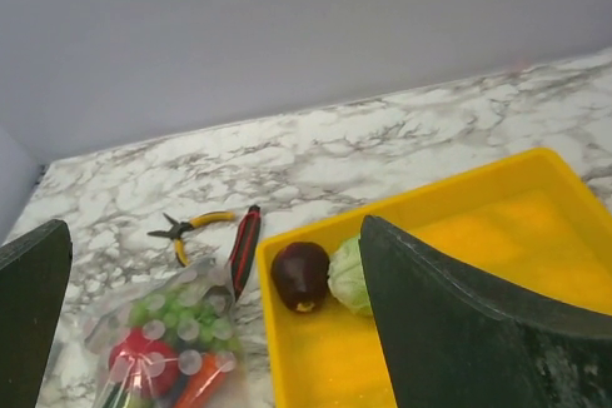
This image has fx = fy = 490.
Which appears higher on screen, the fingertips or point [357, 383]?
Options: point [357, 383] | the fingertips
the fingertips
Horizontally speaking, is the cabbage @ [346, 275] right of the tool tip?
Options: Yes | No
Yes
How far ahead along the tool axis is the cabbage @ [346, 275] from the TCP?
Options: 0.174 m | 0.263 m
0.174 m
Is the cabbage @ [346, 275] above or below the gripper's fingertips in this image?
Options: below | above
below
